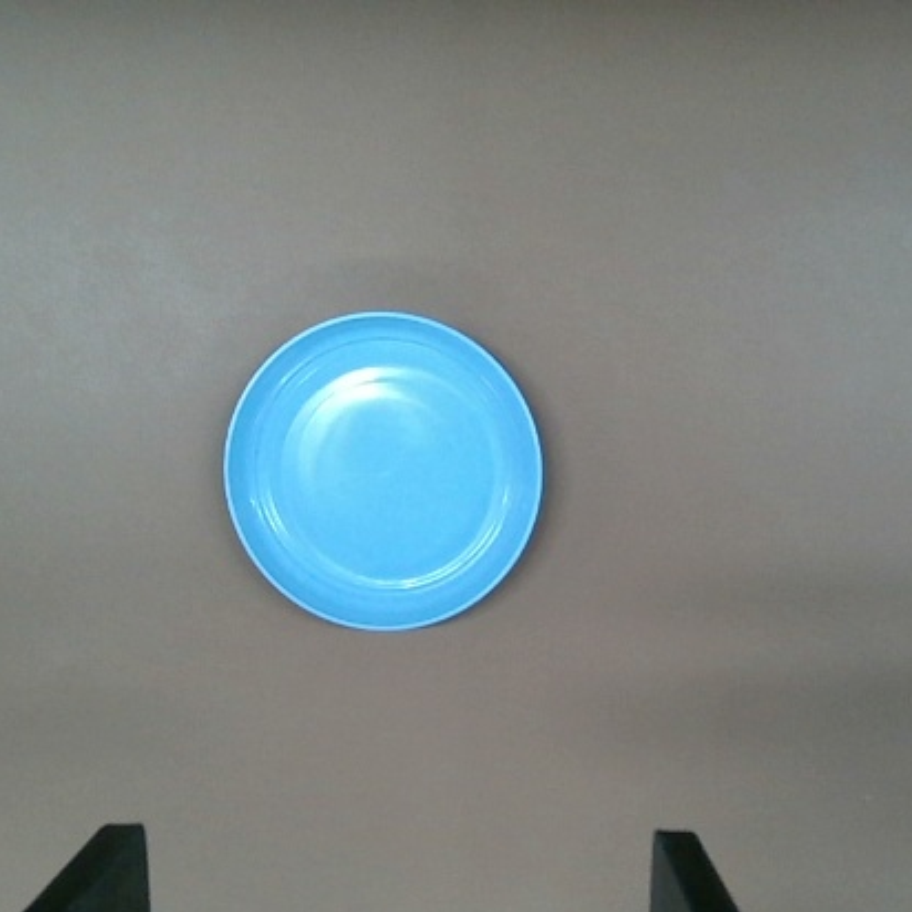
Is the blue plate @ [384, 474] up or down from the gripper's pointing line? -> up
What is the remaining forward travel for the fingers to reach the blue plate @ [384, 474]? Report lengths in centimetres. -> 39.2 cm
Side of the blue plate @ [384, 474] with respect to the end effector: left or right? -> left
